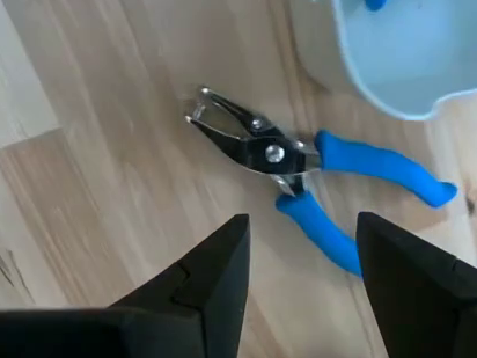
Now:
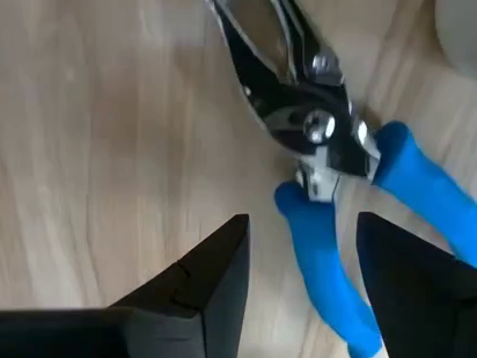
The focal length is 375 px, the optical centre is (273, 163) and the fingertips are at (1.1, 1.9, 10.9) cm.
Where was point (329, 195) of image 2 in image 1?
[302, 186]
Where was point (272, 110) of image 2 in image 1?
[247, 156]
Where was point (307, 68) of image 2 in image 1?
[253, 128]
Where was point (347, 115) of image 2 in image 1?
[287, 141]
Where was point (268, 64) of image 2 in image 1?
[232, 136]
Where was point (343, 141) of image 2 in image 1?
[292, 152]
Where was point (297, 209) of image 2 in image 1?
[291, 205]
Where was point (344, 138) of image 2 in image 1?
[291, 153]
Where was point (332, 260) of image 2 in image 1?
[329, 225]
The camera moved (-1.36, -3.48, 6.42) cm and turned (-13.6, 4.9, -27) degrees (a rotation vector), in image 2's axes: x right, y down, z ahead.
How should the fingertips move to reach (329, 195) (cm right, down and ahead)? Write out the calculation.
Match in image 1: (302, 186)
Lens distortion: small
With the camera's turn undone = (302, 186) rotated by (13.6, -4.9, 27) degrees = (278, 103)
Disparity in y = 103 - 195 = -92 px
Pixels from centre = 103 - 163 = -60 px
Depth = (focal length * move down - pixels from centre * move ahead) / disparity = (375 * (-3.48) - (-60) * 6.42) / (-92) = (-1305 - (-385.2)) / (-92) = -919.8 / (-92) = 10.0 cm
Right of the camera = (x - centre x) * depth / focal length = (329 - 273) * 10.0 / 375 = 1.5 cm
Down from the camera = (y - centre y) * depth / focal length = (195 - 163) * 10.0 / 375 = 0.9 cm
From the fingertips = (right, down, depth) - fingertips = (1.5, 0.9, 10.0) - (1.1, 1.9, 10.9) = (0.4, -1.0, -0.9) cm
If I closed now, would that point be between the fingertips? maybe
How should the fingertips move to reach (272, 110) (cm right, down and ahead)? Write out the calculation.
Match in image 1: (247, 156)
Lens distortion: small
With the camera's turn undone = (247, 156) rotated by (13.6, -4.9, 27) degrees = (242, 48)
Disparity in y = 48 - 110 = -62 px
Pixels from centre = 48 - 163 = -115 px
Depth = (focal length * move down - pixels from centre * move ahead) / disparity = (375 * (-3.48) - (-115) * 6.42) / (-62) = (-1305 - (-738.3)) / (-62) = -566.7 / (-62) = 9.1 cm
Right of the camera = (x - centre x) * depth / focal length = (272 - 273) * 9.1 / 375 = 0.0 cm
Down from the camera = (y - centre y) * depth / focal length = (110 - 163) * 9.1 / 375 = -1.3 cm
From the fingertips = (right, down, depth) - fingertips = (0.0, -1.3, 9.1) - (1.1, 1.9, 10.9) = (-1.1, -3.2, -1.8) cm
If I closed now, would that point be between the fingertips? no
